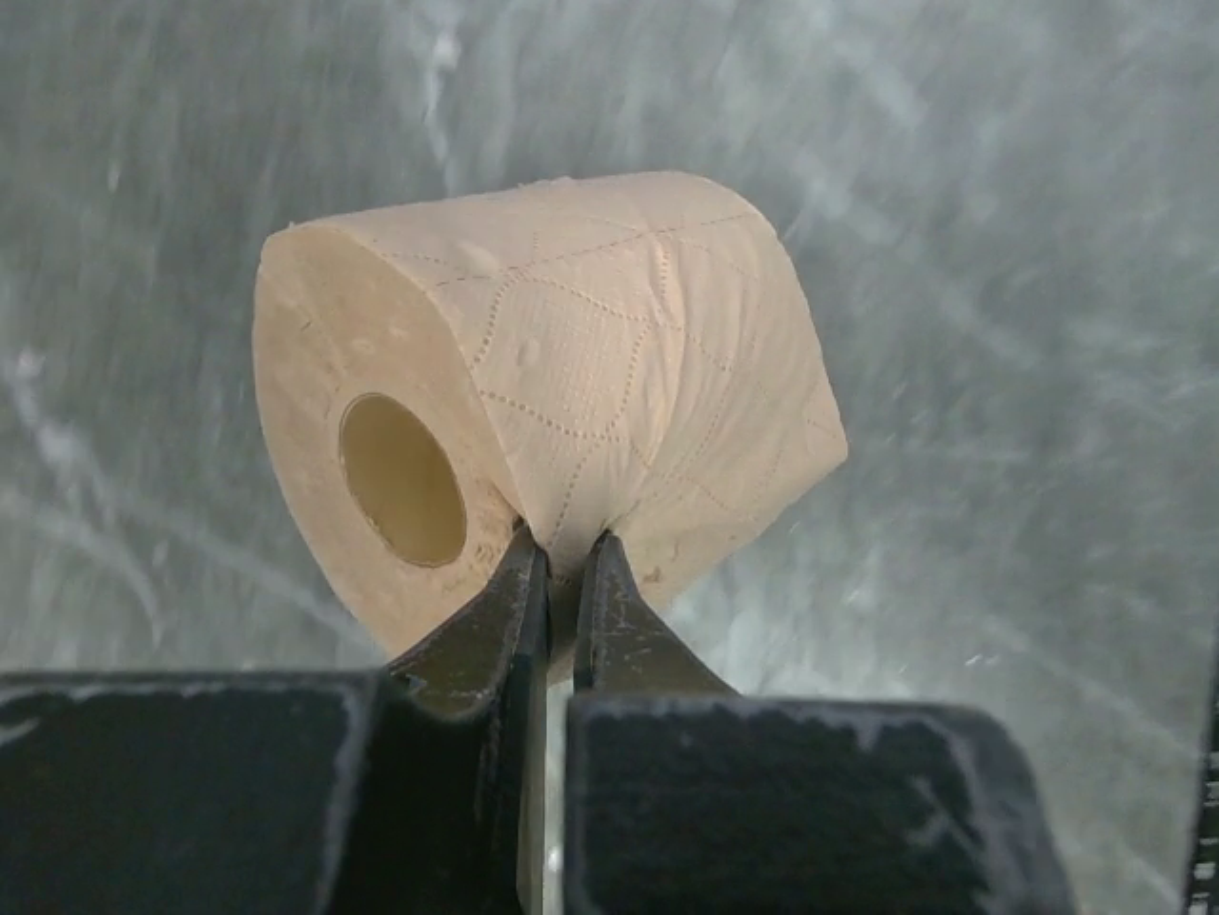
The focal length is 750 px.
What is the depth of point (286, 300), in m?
0.162
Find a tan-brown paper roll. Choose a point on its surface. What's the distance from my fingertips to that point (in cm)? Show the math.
Where the fingertips would meet: pixel (613, 556), depth ≈ 14.9 cm
Tan-brown paper roll: pixel (574, 357), depth ≈ 13.6 cm
Forward = object depth - fingertip depth = 13.6 - 14.9 = -1.3 cm
Right of the fingertips ≈ -0.7 cm
Down from the fingertips ≈ -3.8 cm
Distance = sqrt(forward^2 + right^2 + down^2) = sqrt((-1.3)^2 + (-0.7)^2 + (-3.8)^2) = 4.1 cm
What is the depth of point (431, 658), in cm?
8.3
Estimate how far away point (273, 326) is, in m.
0.170
